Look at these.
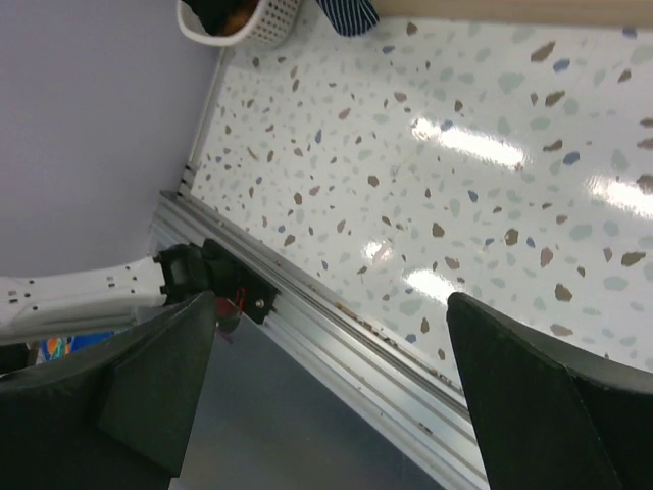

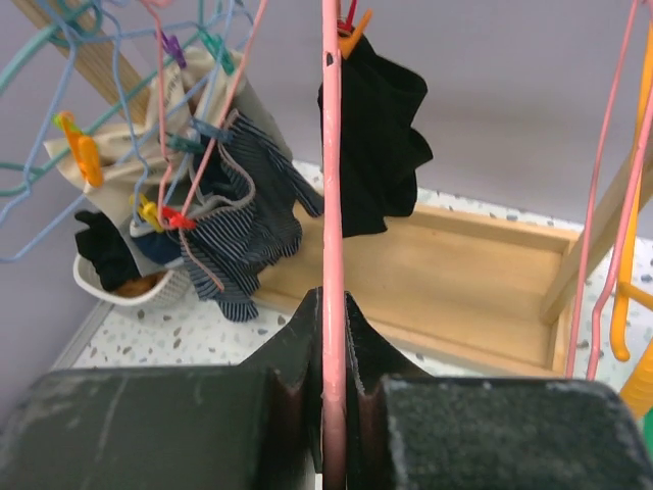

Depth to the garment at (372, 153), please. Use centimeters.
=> 40.9 centimeters
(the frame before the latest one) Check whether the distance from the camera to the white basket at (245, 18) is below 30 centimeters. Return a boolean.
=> false
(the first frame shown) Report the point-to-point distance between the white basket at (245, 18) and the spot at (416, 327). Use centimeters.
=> 51.9 centimeters
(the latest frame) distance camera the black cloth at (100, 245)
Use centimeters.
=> 71.3 centimeters
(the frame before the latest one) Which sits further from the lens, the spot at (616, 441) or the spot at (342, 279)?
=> the spot at (342, 279)
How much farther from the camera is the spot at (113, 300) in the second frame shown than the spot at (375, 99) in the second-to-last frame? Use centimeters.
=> 15.4 centimeters
